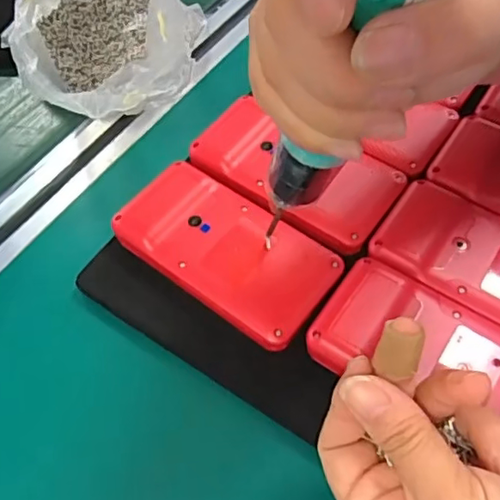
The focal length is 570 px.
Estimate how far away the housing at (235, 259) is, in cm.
31.1
